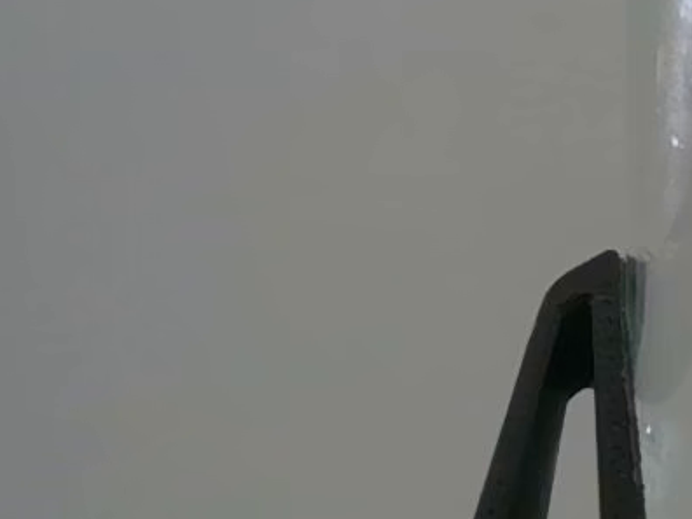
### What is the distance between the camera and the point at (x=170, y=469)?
Roughly 47.2 centimeters.

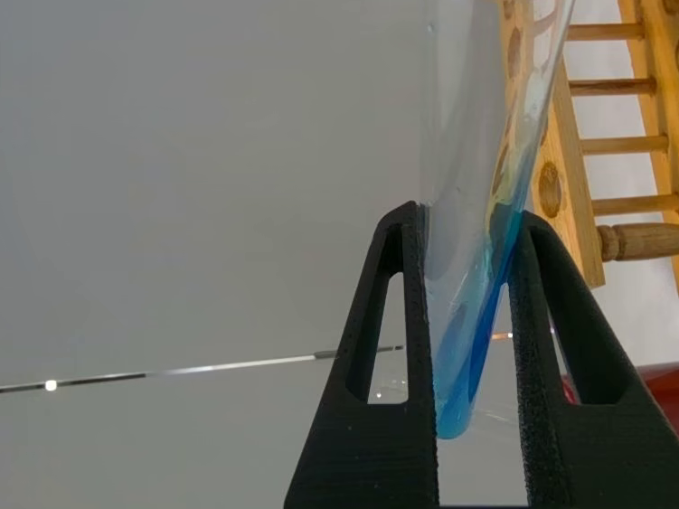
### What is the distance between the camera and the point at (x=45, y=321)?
Roughly 43.3 centimeters.

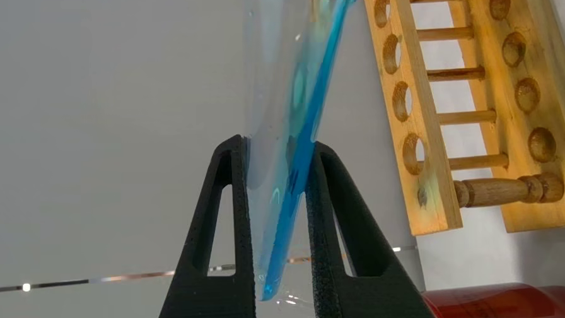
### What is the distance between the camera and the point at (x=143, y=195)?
Roughly 40.9 centimeters.

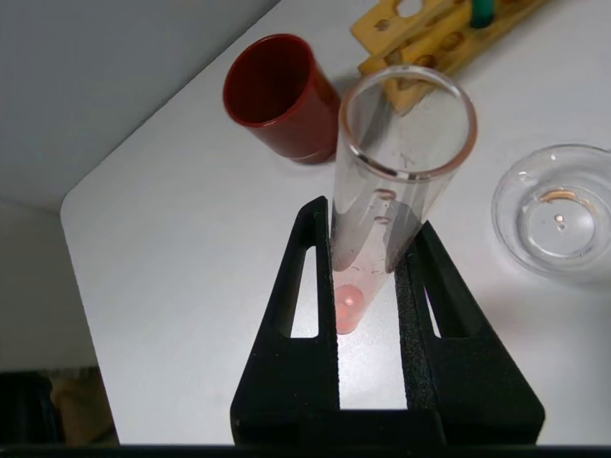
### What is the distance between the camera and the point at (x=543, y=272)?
Roughly 27.6 centimeters.

